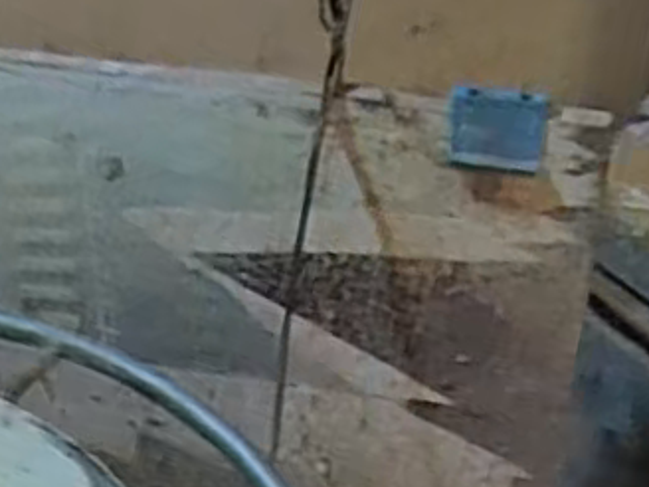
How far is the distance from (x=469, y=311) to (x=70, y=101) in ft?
1.181

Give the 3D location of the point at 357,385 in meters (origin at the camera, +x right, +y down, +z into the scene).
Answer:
(0.027, 0.121, 1.006)

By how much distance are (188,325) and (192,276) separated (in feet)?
0.168

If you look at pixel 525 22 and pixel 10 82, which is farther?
pixel 525 22

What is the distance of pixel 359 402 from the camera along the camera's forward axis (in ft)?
3.334

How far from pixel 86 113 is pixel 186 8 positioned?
8.94 inches

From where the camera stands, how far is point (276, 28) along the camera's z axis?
119.0 centimetres

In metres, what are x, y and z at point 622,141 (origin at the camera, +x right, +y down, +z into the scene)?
(0.329, -0.113, 1.338)

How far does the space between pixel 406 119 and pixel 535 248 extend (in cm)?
13.3

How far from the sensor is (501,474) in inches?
39.57

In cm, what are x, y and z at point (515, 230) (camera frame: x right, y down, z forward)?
(13.9, -0.9, 87.7)

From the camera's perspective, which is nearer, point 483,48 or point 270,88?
point 270,88

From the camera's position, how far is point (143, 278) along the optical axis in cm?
100.7

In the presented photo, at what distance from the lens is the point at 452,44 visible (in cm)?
136.4

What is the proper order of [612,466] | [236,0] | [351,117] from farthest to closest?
[612,466]
[236,0]
[351,117]

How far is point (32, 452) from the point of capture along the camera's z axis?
70.5 centimetres

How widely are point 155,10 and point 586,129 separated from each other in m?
0.455

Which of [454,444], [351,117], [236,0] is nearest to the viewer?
[351,117]

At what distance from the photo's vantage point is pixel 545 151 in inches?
33.24

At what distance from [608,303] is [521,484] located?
350 millimetres

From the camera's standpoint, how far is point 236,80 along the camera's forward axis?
0.893 meters

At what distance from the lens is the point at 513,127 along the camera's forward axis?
84.0 centimetres

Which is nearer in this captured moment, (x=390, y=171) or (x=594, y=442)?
(x=390, y=171)
